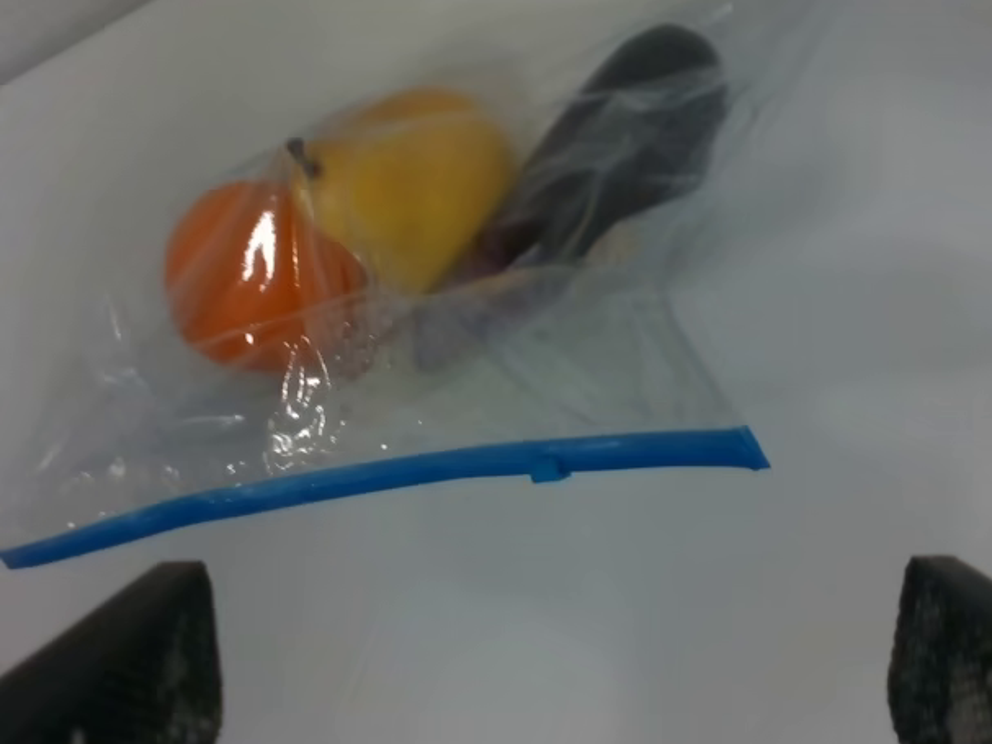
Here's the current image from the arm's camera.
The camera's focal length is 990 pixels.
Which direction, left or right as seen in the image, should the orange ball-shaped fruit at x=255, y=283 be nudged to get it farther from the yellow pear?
left
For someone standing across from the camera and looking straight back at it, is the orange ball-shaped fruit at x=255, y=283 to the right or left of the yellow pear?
right
